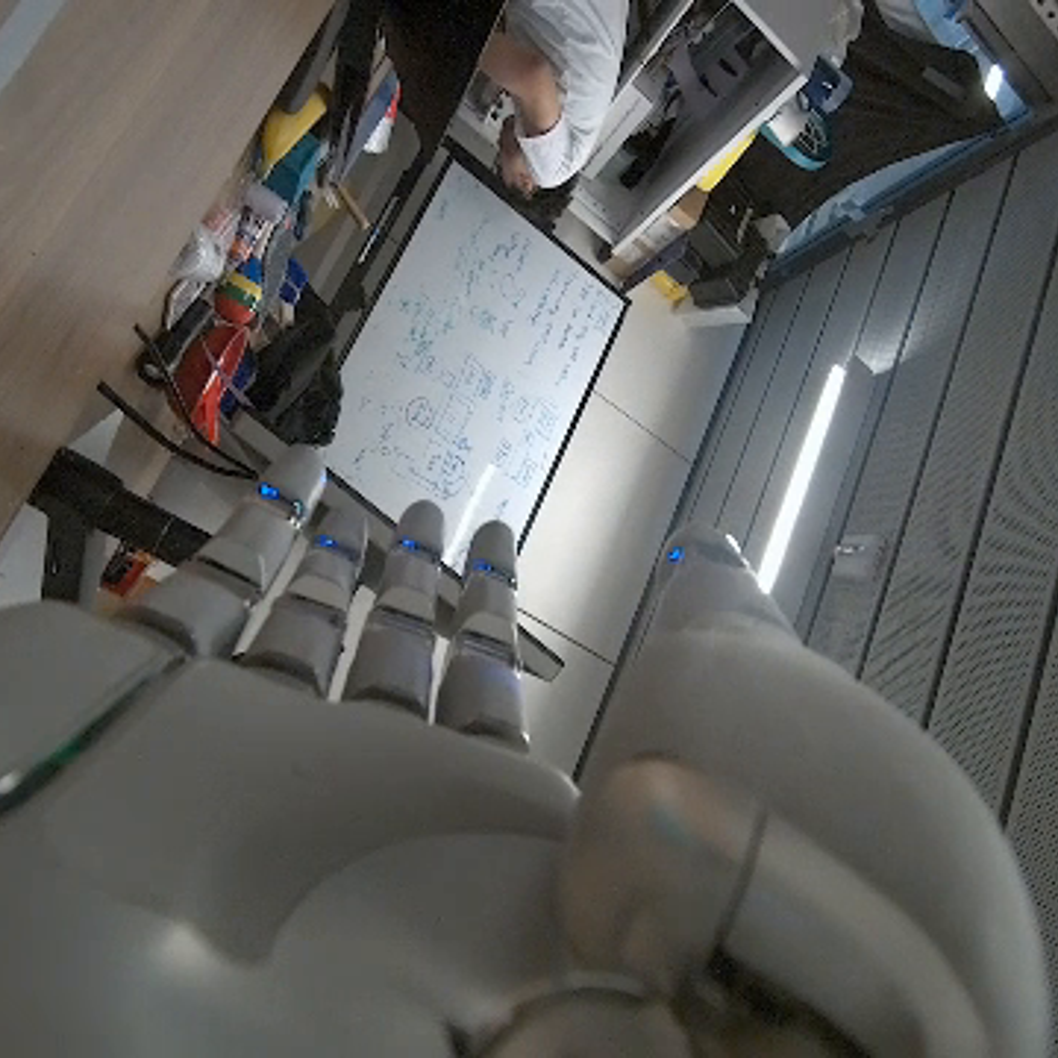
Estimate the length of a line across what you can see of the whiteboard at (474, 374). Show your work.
Physical size ≈ 71.9 cm
Opposite edges: (366, 320), (571, 423)
Apparent size = sqrt((571 - 366)^2 + (423 - 320)^2) = 229 px
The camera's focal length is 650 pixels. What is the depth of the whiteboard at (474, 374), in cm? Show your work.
Distance from the camera = focal length * physical size / apparent size = 650 * 71.9 / 229 = 204.1 cm
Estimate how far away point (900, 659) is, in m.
1.594
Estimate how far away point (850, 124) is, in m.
1.883
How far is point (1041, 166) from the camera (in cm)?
182.7
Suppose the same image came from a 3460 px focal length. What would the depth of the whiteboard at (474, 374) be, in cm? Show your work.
Distance from the camera = focal length * physical size / apparent size = 3460 * 71.9 / 229 = 1086.3 cm
